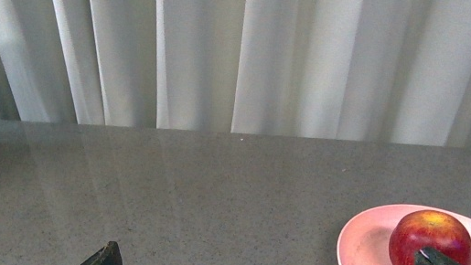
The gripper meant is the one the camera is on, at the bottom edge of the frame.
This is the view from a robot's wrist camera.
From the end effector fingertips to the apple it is 13.0 in.
